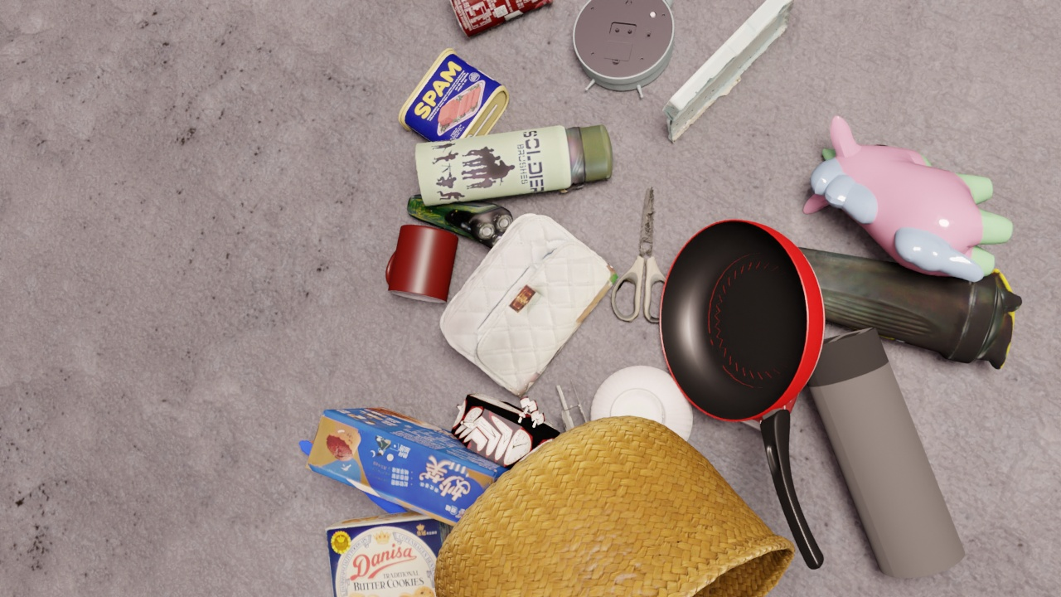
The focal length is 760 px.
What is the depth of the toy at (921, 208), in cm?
78.2
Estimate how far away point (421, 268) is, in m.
0.912
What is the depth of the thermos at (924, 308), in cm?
80.6
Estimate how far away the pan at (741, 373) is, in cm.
76.7
